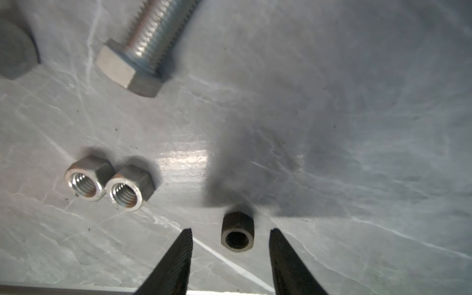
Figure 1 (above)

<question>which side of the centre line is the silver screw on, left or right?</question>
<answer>left</answer>
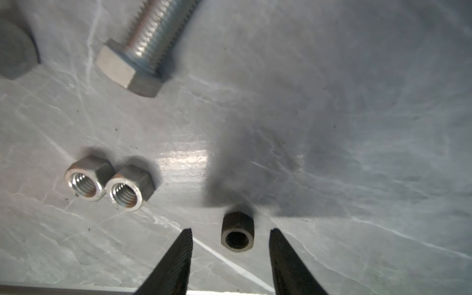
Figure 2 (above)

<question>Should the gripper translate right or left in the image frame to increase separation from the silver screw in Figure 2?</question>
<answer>right</answer>
